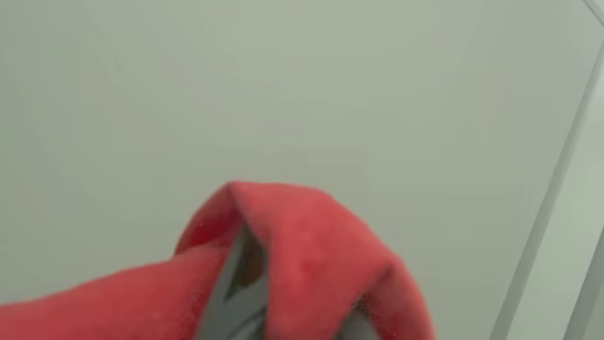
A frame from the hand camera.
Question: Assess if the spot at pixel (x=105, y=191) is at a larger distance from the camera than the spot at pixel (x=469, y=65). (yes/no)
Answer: No.

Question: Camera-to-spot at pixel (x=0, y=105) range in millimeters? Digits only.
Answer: 489

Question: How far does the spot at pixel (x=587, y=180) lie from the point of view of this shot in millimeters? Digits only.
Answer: 1121

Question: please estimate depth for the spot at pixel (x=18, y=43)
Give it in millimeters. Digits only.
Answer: 488

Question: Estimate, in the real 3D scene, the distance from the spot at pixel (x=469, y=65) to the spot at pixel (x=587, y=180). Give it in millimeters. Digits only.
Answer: 420

